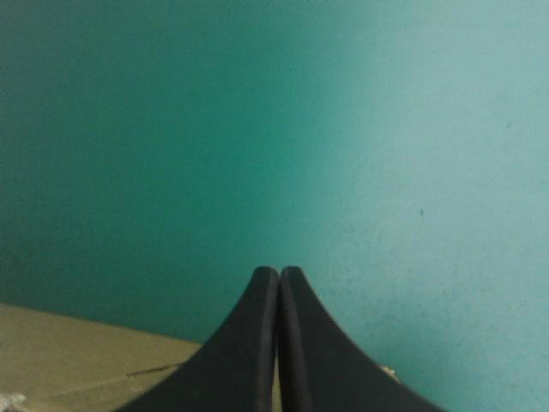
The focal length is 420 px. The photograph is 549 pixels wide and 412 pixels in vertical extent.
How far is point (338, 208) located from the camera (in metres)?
0.313

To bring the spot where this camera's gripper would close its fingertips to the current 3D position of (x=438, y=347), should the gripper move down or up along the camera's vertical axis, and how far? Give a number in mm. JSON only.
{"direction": "down", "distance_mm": 68}

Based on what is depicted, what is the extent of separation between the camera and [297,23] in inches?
15.23

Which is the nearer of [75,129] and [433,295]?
[433,295]

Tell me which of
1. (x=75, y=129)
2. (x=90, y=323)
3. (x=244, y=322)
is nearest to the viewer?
(x=244, y=322)

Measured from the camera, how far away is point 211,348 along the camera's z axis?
7.8cm

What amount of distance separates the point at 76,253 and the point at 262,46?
243 mm

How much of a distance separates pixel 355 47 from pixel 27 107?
0.334m

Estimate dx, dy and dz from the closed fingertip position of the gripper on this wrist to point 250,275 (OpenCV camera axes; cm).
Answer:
(-1.9, 3.4, 19.3)

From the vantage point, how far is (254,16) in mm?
402

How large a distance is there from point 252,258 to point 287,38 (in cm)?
20.1

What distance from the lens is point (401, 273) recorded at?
28.5 centimetres

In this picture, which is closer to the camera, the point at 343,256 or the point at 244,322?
the point at 244,322

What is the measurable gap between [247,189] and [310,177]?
0.052 m

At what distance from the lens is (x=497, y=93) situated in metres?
0.309

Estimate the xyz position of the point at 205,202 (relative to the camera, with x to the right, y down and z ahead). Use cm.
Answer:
(-5.6, 1.3, 34.6)

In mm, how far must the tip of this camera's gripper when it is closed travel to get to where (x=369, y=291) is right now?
181

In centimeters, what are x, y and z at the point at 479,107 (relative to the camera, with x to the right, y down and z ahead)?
(14.9, -5.7, 30.9)

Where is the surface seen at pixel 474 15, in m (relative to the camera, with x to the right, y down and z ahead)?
(0.159, -0.135, 0.338)

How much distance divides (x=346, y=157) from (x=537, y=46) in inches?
6.31

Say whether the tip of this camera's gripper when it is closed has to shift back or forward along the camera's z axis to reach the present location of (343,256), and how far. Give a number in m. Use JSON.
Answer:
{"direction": "forward", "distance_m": 0.177}

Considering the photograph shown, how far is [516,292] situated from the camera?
26.3 cm

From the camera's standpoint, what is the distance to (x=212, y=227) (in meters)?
0.336

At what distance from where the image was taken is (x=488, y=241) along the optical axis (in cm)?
27.7

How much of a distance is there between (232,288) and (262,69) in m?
0.191

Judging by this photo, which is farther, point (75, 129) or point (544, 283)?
point (75, 129)

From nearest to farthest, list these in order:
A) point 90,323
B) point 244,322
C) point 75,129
point 244,322 → point 90,323 → point 75,129
